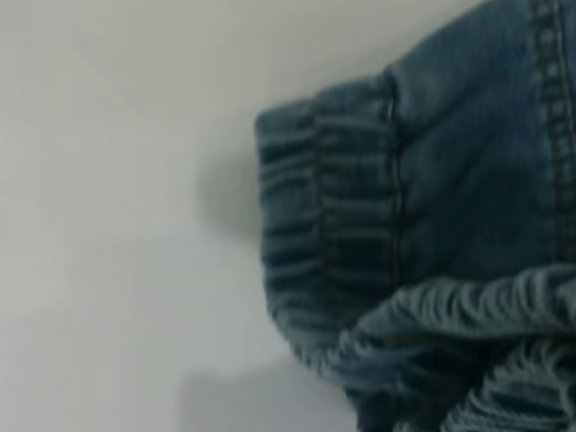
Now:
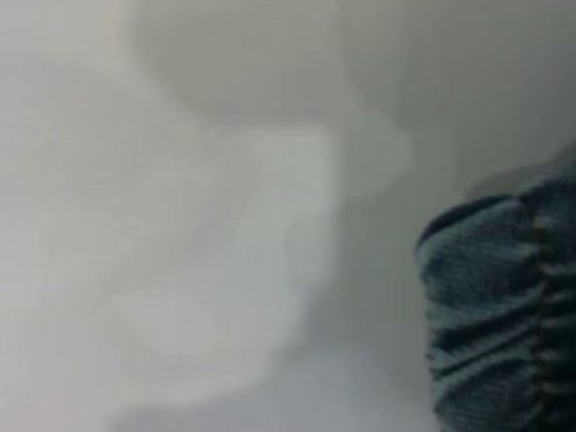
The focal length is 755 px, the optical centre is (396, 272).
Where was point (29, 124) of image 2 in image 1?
[156, 65]
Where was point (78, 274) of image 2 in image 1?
[164, 145]
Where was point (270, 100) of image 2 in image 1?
[281, 73]
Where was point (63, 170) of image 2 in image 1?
[168, 91]
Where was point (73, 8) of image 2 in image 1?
[190, 13]
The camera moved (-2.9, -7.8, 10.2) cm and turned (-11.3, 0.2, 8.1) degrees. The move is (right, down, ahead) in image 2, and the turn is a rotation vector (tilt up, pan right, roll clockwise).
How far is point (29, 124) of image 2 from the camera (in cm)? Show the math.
Same point in image 1: (156, 65)
Lens distortion: small
With the camera's turn undone = (156, 65) rotated by (11.3, -0.2, -8.1) degrees = (95, -66)
Disparity in y = -66 - 124 = -190 px
Pixels from centre = -66 - 272 = -338 px
Depth = (focal length * move down - pixels from centre * move ahead) / disparity = (755 * (-7.8) - (-338) * 10.2) / (-190) = (-5889 - (-3447.6)) / (-190) = -2441.4 / (-190) = 12.8 cm
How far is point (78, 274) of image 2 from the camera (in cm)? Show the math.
Same point in image 1: (164, 145)
Lens distortion: small
With the camera's turn undone = (164, 145) rotated by (11.3, -0.2, -8.1) degrees = (122, 22)
Disparity in y = 22 - 274 = -252 px
Pixels from centre = 22 - 272 = -250 px
Depth = (focal length * move down - pixels from centre * move ahead) / disparity = (755 * (-7.8) - (-250) * 10.2) / (-252) = (-5889 - (-2550)) / (-252) = -3339 / (-252) = 13.2 cm
